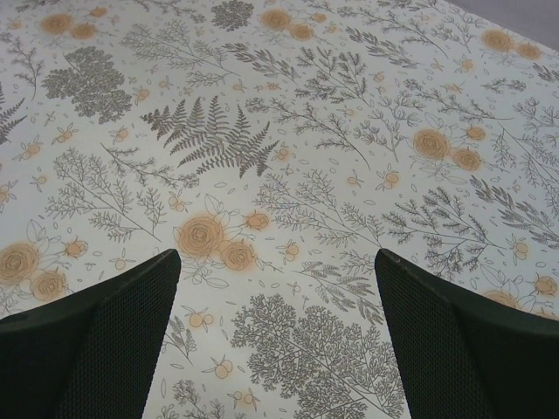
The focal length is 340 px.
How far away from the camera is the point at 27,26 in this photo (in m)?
0.441

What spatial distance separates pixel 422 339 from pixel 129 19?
516 mm

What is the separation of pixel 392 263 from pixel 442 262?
222 millimetres

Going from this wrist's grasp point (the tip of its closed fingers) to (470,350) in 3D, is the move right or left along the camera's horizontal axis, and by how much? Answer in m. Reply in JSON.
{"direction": "right", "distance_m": 0.044}

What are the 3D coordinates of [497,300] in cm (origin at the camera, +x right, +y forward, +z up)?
(19.6, 30.5, -7.9)

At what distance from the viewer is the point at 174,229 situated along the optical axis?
32.9 cm

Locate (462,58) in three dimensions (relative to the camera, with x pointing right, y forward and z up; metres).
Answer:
(0.230, 0.428, 0.196)

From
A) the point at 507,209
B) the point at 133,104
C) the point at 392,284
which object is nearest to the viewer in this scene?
the point at 392,284

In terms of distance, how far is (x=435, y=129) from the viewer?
0.382 meters

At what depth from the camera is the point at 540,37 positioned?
0.447m

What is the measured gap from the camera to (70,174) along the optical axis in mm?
352

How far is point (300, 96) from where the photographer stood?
1.307ft

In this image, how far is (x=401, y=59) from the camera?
1.397 ft

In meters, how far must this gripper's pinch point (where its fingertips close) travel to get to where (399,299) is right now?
0.053

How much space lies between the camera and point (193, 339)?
0.947 feet

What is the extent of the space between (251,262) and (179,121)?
18.2 centimetres

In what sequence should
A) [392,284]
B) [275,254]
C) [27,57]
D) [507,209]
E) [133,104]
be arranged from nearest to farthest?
1. [392,284]
2. [275,254]
3. [507,209]
4. [133,104]
5. [27,57]

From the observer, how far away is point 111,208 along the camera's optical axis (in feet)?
1.106

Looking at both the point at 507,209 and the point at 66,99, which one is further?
the point at 66,99

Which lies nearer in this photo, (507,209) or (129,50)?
(507,209)

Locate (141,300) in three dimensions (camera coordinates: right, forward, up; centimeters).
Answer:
(-4.4, 10.8, -2.8)

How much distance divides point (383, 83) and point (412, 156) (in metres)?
0.106

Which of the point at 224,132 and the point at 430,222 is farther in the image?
the point at 224,132

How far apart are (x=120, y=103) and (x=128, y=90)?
0.020 metres

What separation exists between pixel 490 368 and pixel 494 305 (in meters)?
0.025

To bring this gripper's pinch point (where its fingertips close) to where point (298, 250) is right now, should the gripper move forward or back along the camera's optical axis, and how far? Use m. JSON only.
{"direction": "forward", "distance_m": 0.173}

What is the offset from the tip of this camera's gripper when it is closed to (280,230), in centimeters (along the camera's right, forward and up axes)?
(0.2, 18.1, 0.3)
